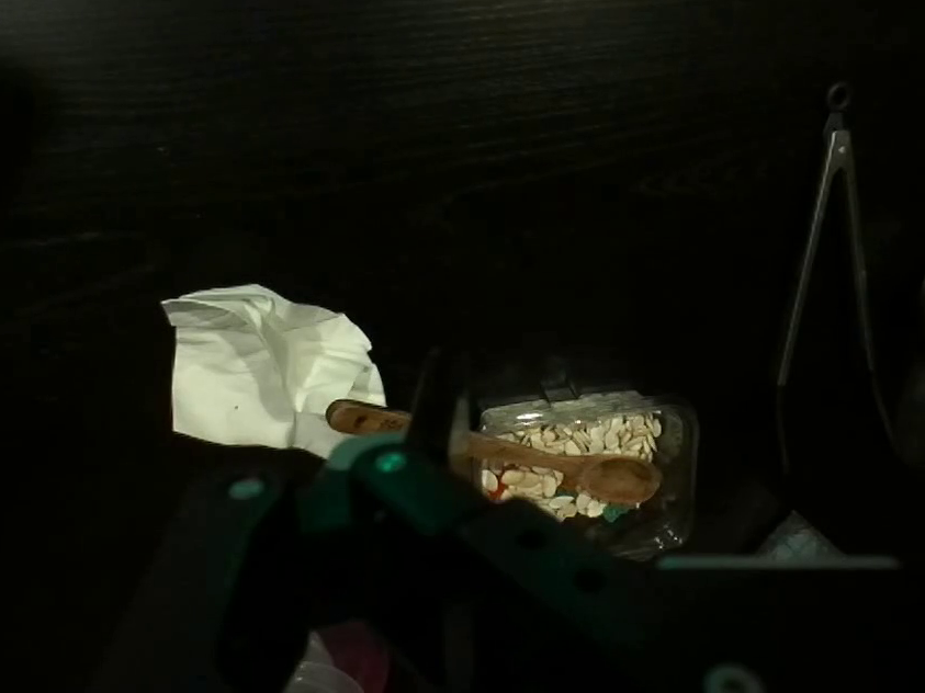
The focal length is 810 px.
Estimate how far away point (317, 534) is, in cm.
11.0
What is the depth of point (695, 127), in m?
0.619
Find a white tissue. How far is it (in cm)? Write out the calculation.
Position in the image: (271, 351)
Endpoints: (175, 356), (381, 382)
Apparent span = sqrt((381 - 175)^2 + (382 - 356)^2) = 208 px
Real span: about 14.5 cm
Distance from the camera = focal length * real span / apparent span = 810 * 14.5 / 208 = 56.5 cm
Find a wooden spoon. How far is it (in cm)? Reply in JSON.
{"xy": [617, 477], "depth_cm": 64.8}
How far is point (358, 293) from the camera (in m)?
0.591
